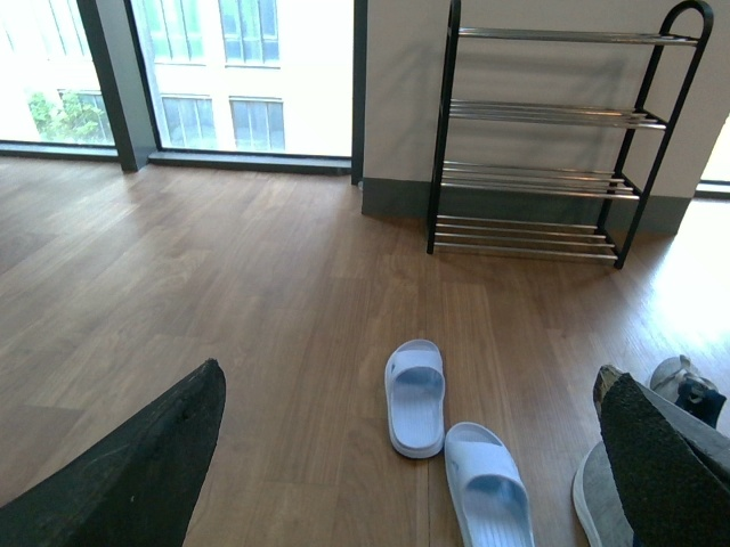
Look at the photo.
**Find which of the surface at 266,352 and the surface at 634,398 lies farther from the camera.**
The surface at 266,352 is further away.

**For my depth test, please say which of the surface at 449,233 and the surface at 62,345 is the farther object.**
The surface at 449,233, it's more distant.

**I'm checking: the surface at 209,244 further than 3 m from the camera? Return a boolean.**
False

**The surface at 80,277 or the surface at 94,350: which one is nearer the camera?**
The surface at 94,350, I think.

